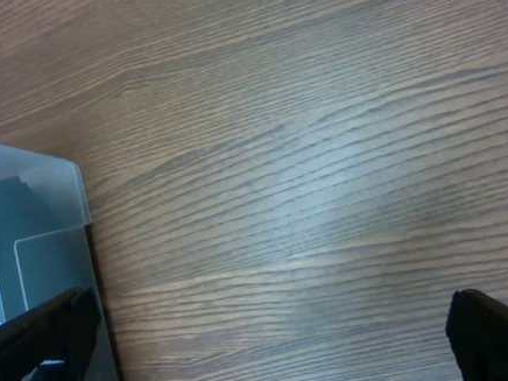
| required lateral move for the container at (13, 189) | left |
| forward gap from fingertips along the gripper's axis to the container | 198 millimeters |
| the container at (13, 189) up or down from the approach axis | down |
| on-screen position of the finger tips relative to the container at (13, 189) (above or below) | below |
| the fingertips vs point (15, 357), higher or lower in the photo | higher |
